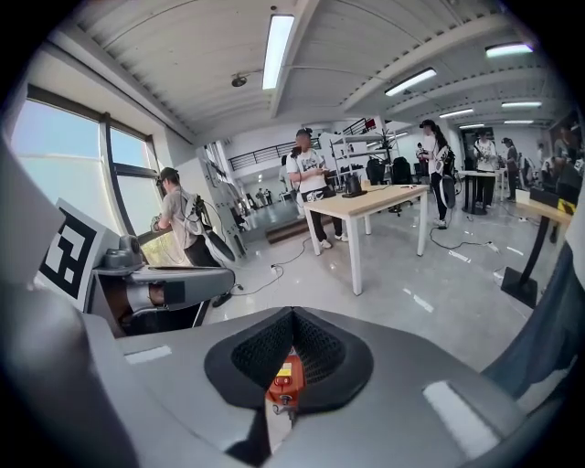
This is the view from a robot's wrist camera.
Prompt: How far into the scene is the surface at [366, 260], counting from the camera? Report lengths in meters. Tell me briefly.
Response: Looks like 1.45 m.

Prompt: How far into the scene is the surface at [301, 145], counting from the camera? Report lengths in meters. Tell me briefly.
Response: Looks like 1.40 m.

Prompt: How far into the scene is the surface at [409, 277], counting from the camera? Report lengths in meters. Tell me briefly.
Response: Looks like 1.00 m.

